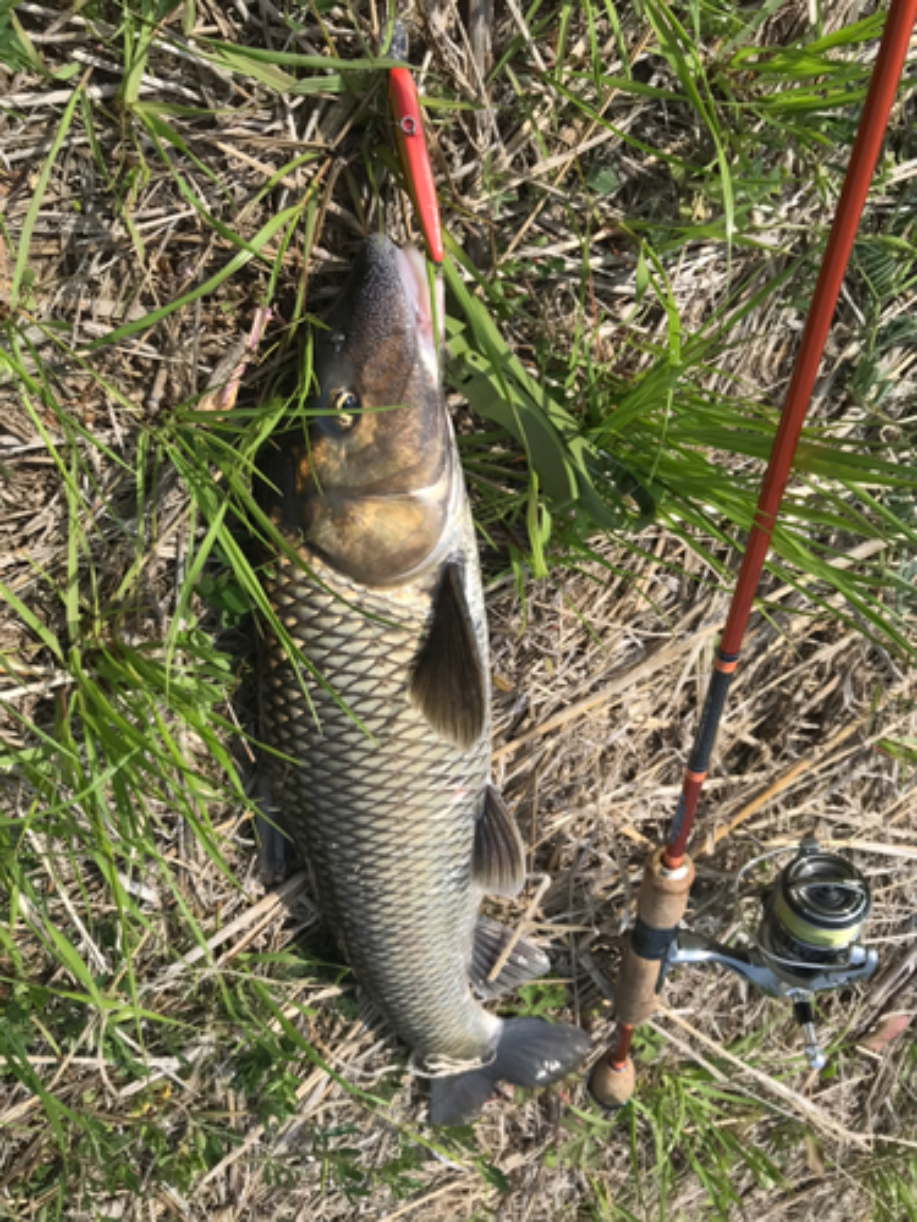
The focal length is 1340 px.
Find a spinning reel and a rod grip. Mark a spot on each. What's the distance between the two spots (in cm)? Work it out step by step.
Spinning reel: at (798, 937), depth ≈ 63.3 cm
Rod grip: at (651, 937), depth ≈ 62.6 cm
Difference across the image ≈ 7.0 cm
Depth difference = 63.3 - 62.6 = 0.7 cm
Total distance = √(difference across the image² + depth difference²) = √(7.0² + 0.7²) = 7.0 cm
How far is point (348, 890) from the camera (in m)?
0.575
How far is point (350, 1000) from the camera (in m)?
0.644
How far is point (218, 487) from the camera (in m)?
0.496
